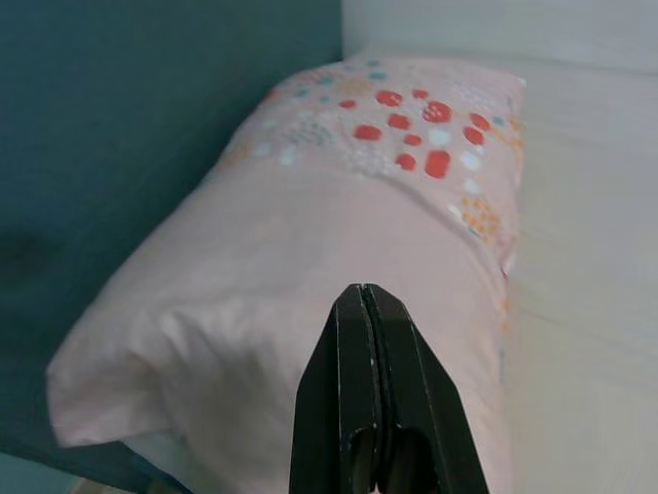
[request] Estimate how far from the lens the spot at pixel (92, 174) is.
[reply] approximately 0.415 m
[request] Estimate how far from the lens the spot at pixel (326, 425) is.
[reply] approximately 0.068 m
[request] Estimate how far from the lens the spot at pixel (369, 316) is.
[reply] approximately 0.089 m
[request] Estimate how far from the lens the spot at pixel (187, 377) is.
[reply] approximately 0.326 m
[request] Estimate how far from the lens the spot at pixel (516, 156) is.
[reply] approximately 0.489 m
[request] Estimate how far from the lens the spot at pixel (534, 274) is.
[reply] approximately 0.447 m
